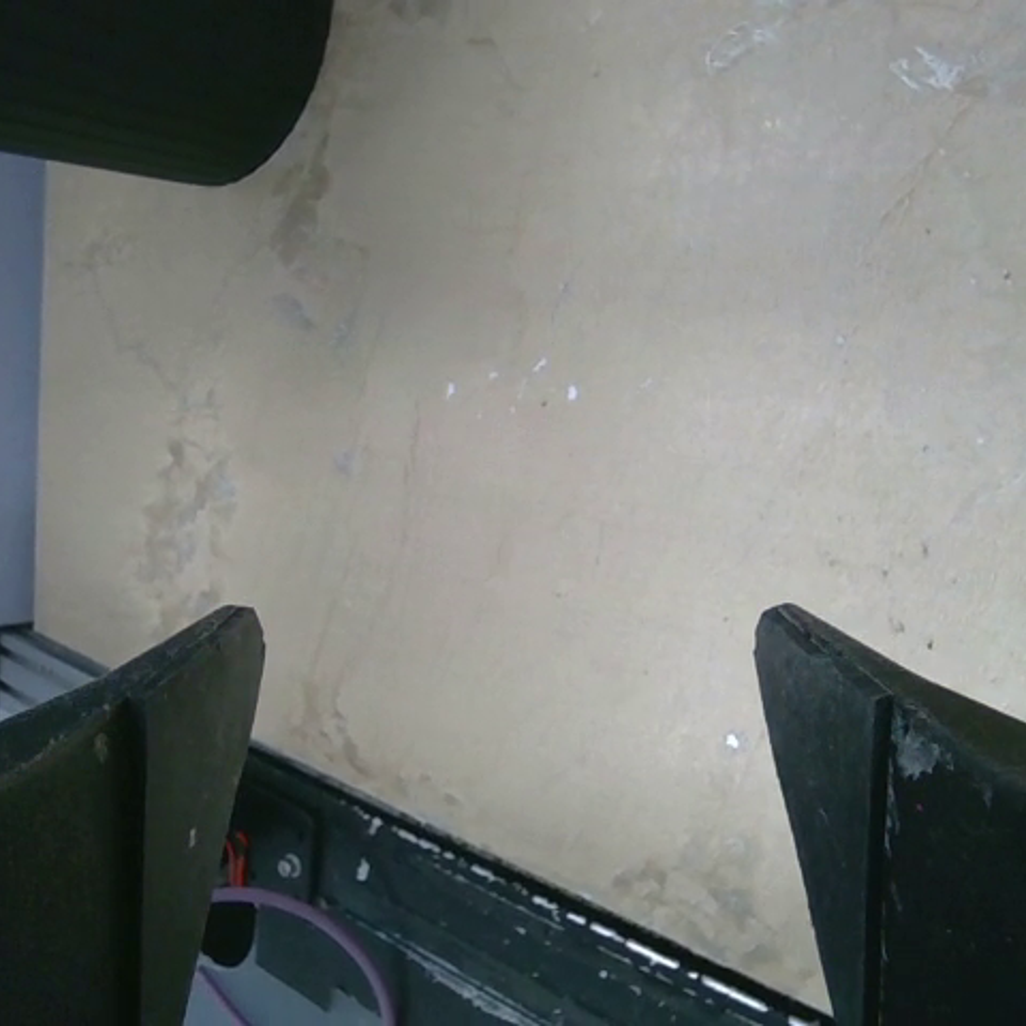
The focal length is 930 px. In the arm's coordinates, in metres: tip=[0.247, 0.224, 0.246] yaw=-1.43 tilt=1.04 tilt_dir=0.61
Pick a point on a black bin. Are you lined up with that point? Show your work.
Black bin: pixel (144, 86)
Going straight down, the gripper lands at: (909, 556)
Offset right in the picture ≈ -0.317 m
Offset up in the picture ≈ 0.221 m
Picture right, in the arm's axes = (cos(yaw), sin(yaw)) = (cos(-1.43), sin(-1.43)) = (0.140, -0.990)
Picture up, in the arm's axes = (-sin(yaw), cos(yaw)) = (0.990, 0.140)
Move = offset right × picture right + offset up × picture up = -0.317 × (0.140, -0.990) + 0.221 × (0.990, 0.140) = (0.174, 0.345) m
Target = tip + move = (0.247, 0.224) + (0.174, 0.345) = (0.421, 0.569) m
Length of the move = √(0.174² + 0.345²) = 0.386 m
Lined up (within 0.02 m)? 0.386 ≥ 0.02, so no
